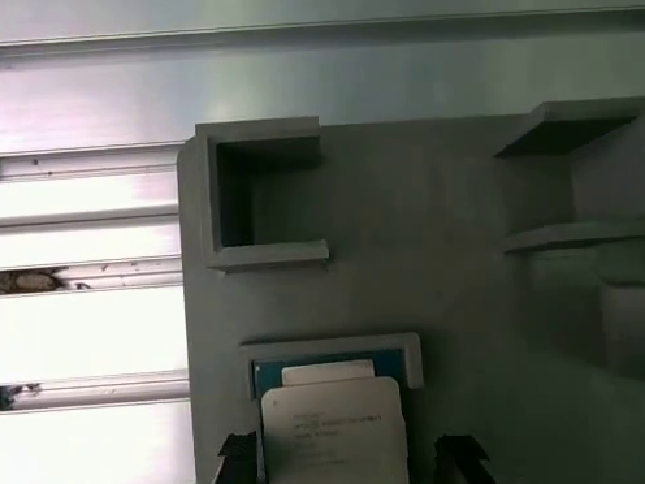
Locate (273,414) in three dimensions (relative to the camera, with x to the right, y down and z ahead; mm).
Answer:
(-15, 52, 155)

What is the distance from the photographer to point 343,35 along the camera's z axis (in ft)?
0.613

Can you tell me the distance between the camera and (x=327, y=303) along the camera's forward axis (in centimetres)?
17.2

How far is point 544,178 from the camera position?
0.177m

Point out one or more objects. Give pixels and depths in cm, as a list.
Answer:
- cpu [332, 452]: 15.5 cm

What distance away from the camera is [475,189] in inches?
6.94

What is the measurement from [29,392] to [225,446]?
0.295 ft

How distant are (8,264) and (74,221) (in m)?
0.027

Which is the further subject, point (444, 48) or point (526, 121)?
point (444, 48)

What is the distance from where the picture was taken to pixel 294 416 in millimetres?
155

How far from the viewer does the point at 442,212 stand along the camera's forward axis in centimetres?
17.6

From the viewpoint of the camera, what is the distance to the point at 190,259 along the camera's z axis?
173 millimetres

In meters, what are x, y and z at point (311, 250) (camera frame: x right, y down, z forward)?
(-0.003, 0.002, 0.135)

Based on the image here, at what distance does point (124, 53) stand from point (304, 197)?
8.4 cm

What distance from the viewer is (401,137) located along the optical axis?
0.178m

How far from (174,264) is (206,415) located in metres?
0.052

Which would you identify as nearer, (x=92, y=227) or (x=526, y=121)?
(x=526, y=121)
